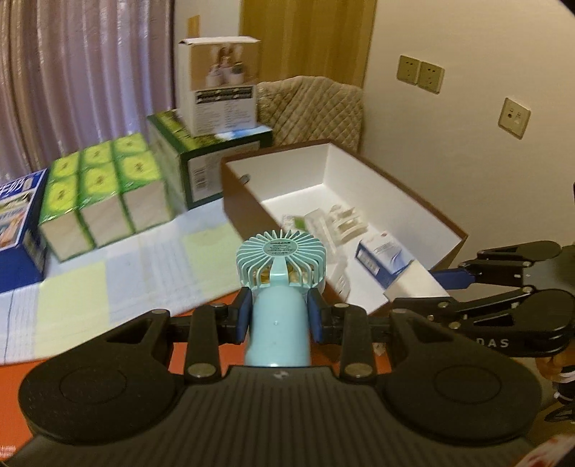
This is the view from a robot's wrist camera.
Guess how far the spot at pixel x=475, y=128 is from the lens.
Close to 589 mm.
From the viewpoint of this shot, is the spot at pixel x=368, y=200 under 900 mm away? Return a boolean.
true
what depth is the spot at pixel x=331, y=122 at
About 804 mm from the camera.
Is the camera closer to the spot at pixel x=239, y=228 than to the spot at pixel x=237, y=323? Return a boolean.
false
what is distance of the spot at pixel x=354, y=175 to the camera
That's 507 mm.
